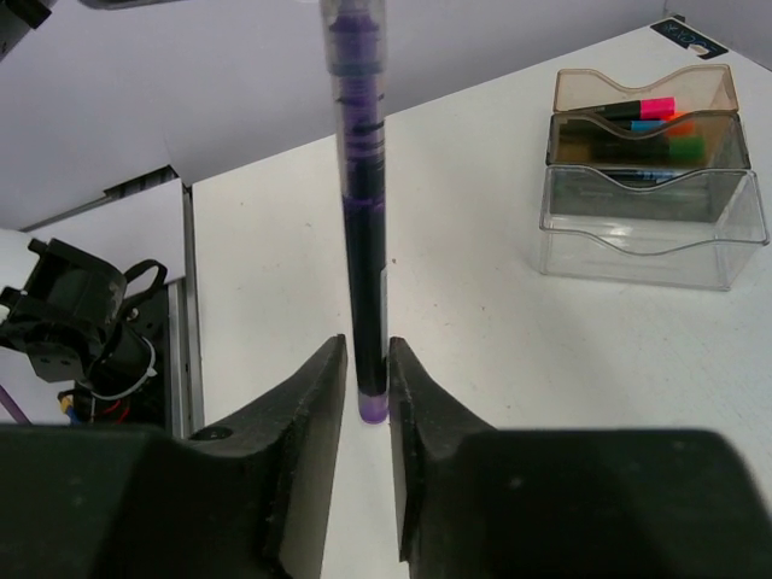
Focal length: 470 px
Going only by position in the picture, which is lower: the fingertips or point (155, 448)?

Point (155, 448).

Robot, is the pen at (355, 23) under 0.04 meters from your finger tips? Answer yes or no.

No.

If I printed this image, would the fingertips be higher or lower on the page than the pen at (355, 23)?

Lower.

